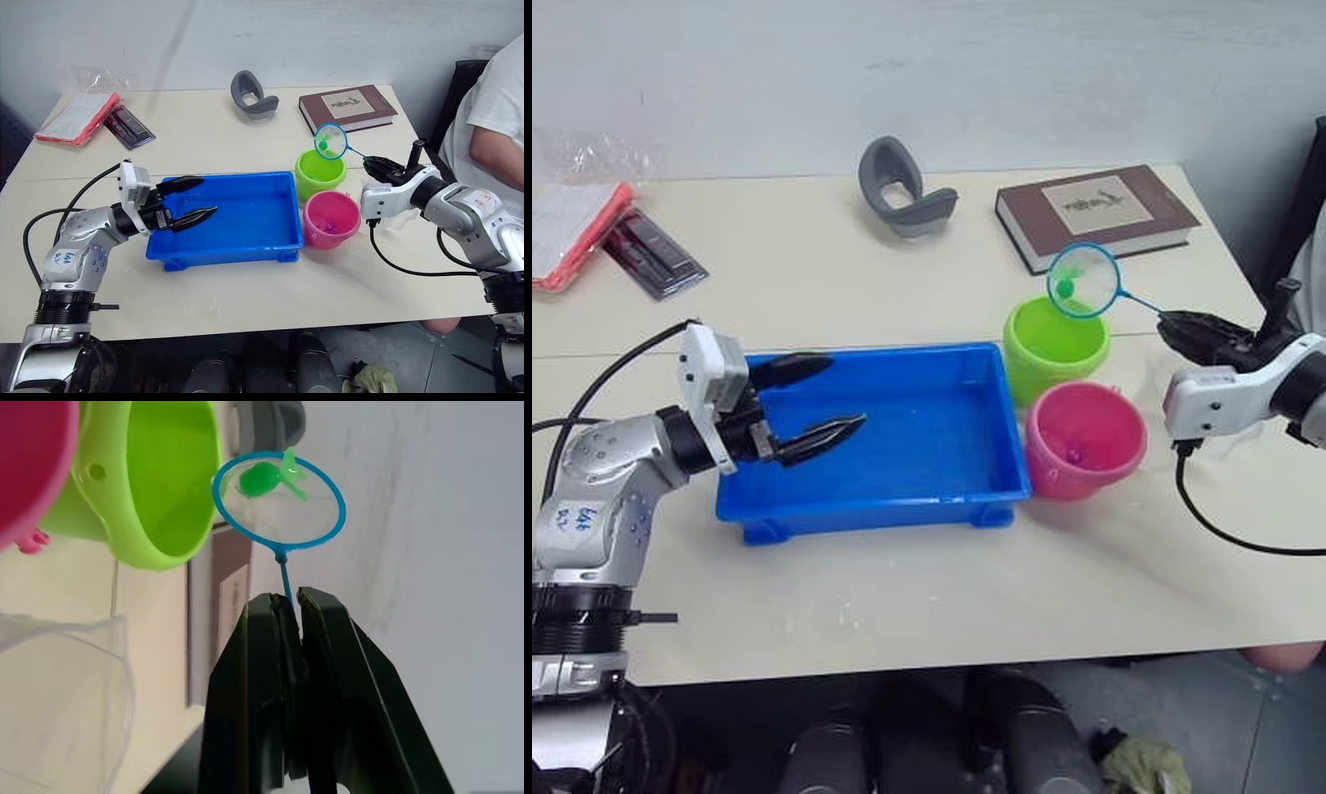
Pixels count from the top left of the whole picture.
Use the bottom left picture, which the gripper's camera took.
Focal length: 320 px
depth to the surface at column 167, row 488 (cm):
20.9
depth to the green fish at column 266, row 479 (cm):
17.3
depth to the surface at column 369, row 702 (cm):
5.6
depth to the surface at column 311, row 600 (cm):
7.7
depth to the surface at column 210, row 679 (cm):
6.5
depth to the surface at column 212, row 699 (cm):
6.1
